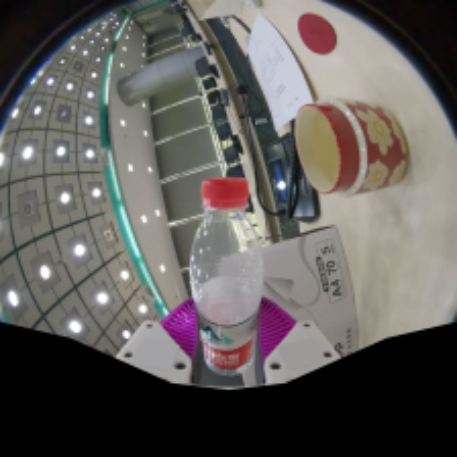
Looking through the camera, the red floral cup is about nine centimetres away.
